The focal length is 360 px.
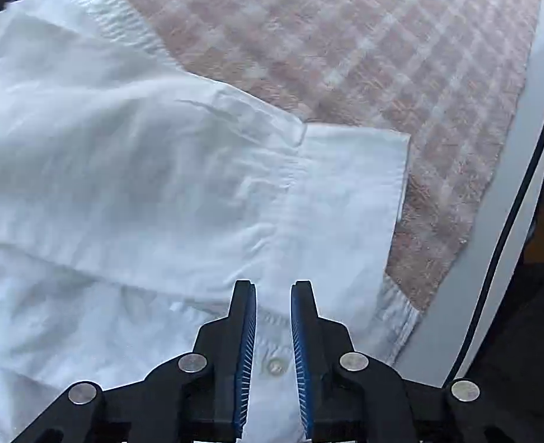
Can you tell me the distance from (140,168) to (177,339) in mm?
96

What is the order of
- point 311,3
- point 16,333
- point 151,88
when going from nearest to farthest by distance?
point 16,333 < point 151,88 < point 311,3

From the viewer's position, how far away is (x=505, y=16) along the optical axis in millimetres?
350

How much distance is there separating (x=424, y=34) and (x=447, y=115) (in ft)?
0.29

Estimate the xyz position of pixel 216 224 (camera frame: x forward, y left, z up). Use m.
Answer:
(0.203, 0.031, -0.002)

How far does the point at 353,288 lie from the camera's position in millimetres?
220

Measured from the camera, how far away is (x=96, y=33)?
204 millimetres

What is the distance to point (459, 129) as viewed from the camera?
28.4cm

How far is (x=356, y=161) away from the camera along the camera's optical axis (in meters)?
0.24

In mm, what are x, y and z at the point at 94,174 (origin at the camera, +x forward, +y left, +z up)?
(179, 97, 24)

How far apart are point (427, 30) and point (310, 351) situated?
0.33m

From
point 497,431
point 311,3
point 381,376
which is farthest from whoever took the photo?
point 311,3

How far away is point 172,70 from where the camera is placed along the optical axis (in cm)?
21.7

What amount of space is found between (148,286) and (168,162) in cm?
7.0

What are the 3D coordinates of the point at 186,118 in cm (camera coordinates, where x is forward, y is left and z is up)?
(20.2, 5.1, 6.0)

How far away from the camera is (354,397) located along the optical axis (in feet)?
0.24

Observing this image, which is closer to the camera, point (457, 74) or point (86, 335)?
point (86, 335)

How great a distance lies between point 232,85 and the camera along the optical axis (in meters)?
0.23

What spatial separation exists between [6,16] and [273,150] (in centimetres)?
22.1

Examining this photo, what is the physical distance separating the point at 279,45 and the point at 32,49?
0.18 meters

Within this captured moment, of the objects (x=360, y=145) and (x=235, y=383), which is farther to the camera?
(x=360, y=145)

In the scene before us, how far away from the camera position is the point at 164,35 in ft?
0.74

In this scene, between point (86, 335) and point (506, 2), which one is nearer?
point (86, 335)
